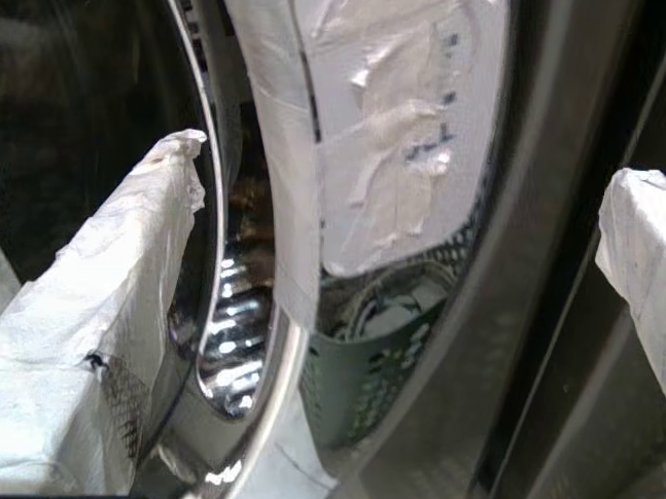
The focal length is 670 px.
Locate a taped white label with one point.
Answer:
(401, 80)

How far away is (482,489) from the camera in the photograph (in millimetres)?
445

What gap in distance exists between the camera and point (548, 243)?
26.8 centimetres

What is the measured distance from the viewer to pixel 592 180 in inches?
9.70

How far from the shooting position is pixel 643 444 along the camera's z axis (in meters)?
0.39

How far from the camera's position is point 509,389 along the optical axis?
1.169ft

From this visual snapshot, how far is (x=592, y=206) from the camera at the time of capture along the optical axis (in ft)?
0.84
